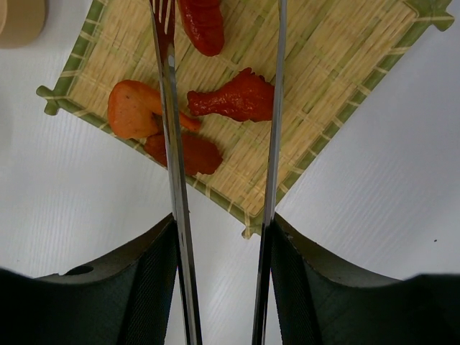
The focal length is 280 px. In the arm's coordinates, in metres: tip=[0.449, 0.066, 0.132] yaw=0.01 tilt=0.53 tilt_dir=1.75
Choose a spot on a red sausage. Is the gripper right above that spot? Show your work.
Red sausage: pixel (203, 24)
Spot straight below the gripper: (236, 157)
Error right in the picture ~ -0.023 m
Error up in the picture ~ 0.101 m
Picture right, in the arm's axes = (cos(yaw), sin(yaw)) = (cos(0.01), sin(0.01)) = (1.000, 0.010)
Picture up, in the arm's axes = (-sin(yaw), cos(yaw)) = (-0.010, 1.000)
Move = error right * picture right + error up * picture up = -0.023 * (1.000, 0.010) + 0.101 * (-0.010, 1.000) = (-0.024, 0.101) m
Goal = tip + move = (0.449, 0.066) + (-0.024, 0.101) = (0.425, 0.167) m
Length of the move = sqrt((-0.024)**2 + 0.101**2) = 0.104 m
Lined up (within 0.02 m)? 0.104 >= 0.02, so no
